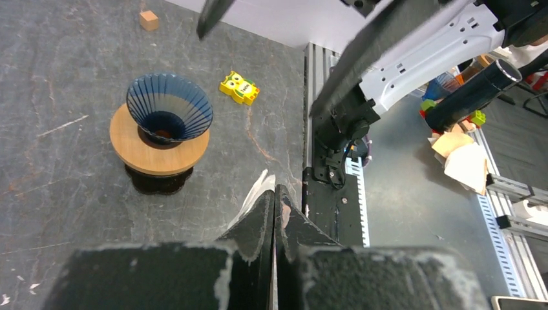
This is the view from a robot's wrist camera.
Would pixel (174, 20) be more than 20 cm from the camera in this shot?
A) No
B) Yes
B)
